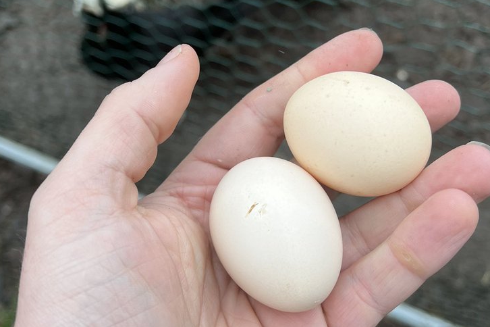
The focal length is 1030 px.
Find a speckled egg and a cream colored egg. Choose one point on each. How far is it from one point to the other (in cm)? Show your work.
Speckled egg: pixel (358, 133), depth ≈ 31.4 cm
Cream colored egg: pixel (277, 234), depth ≈ 30.7 cm
Gap in the image plane ≈ 3.9 cm
Depth gap = 31.4 - 30.7 = 0.7 cm
Straight-line distance = √(gap in the image plane² + depth gap²) = √(3.9² + 0.7²) = 4.0 cm
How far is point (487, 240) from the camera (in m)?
0.452
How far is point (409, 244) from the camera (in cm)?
32.1
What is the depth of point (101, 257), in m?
0.299
